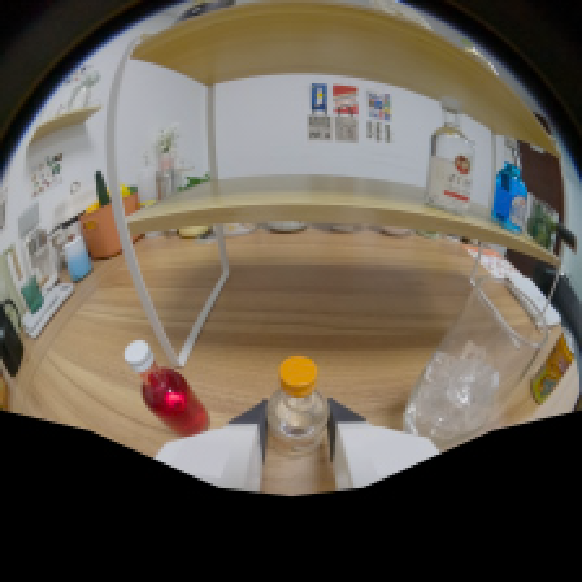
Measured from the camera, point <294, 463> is 5 inches away.
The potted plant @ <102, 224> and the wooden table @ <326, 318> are 23 inches apart.
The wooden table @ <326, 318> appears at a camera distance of 11 inches.
